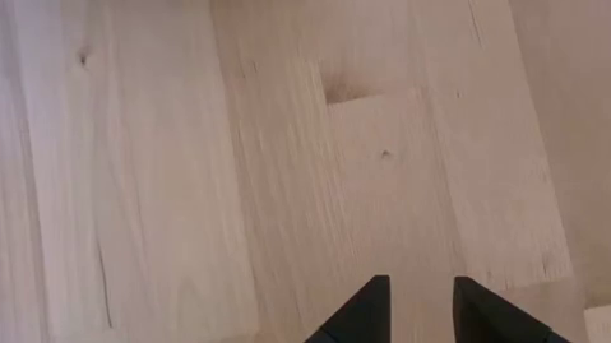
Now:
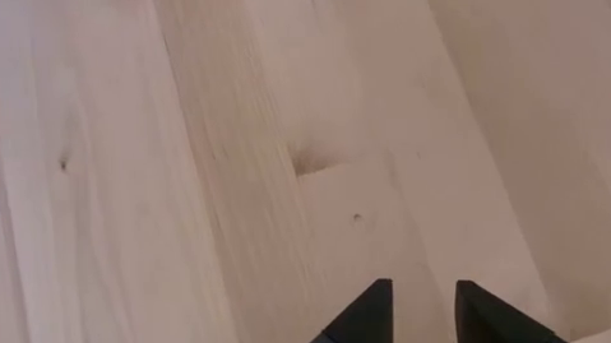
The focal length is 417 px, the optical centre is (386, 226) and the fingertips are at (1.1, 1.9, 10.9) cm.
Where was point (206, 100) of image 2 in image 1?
[239, 9]
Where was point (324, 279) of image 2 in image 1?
[346, 217]
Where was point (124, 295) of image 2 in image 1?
[139, 210]
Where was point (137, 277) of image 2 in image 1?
[153, 192]
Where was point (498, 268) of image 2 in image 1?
[525, 223]
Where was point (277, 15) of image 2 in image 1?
out of view
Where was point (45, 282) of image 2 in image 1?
[59, 186]
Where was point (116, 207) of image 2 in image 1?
[136, 112]
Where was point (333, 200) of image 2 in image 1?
[363, 134]
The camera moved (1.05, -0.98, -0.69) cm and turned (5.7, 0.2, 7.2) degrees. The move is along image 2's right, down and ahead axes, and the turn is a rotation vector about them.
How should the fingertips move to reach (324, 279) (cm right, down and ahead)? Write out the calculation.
In image 1: (346, 217)
Lens distortion: small
Without the rotation = (346, 217) rotated by (-5.7, -0.2, -7.2) degrees = (346, 264)
Disparity in x = 346 − 324 = 22 px
Pixels from centre = 346 − 386 = -40 px
Depth = (focal length × move right − pixels from centre × move ahead) ÷ disparity = (417 × 1.05 − (-40) × (-0.69)) ÷ 22 = (437.85 − 27.6) ÷ 22 = 410.25 ÷ 22 = 18.6 cm
Right of the camera = (x − centre x) × depth ÷ focal length = (324 − 386) × 18.6 ÷ 417 = -2.8 cm
Down from the camera = (y − centre y) × depth ÷ focal length = (279 − 226) × 18.6 ÷ 417 = 2.4 cm
From the fingertips = (right, down, depth) − fingertips = (-2.8, 2.4, 18.6) − (1.1, 1.9, 10.9) = (-3.9, 0.5, 7.7) cm
Between the fingers? no
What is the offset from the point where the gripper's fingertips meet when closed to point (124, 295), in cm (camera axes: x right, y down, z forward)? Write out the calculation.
In image 1: (139, 210)
Lens distortion: small
Without the rotation = (139, 210) rotated by (-5.7, -0.2, -7.2) degrees = (138, 283)
Disparity in x = 138 − 124 = 14 px
Pixels from centre = 138 − 386 = -248 px
Depth = (focal length × move right − pixels from centre × move ahead) ÷ disparity = (417 × 1.05 − (-248) × (-0.69)) ÷ 14 = (437.85 − 171.12) ÷ 14 = 266.73 ÷ 14 = 19.1 cm
Right of the camera = (x − centre x) × depth ÷ focal length = (124 − 386) × 19.1 ÷ 417 = -12.0 cm
Down from the camera = (y − centre y) × depth ÷ focal length = (295 − 226) × 19.1 ÷ 417 = 3.2 cm
From the fingertips = (right, down, depth) − fingertips = (-12.0, 3.2, 19.1) − (1.1, 1.9, 10.9) = (-13.1, 1.3, 8.2) cm
Between the fingers? no
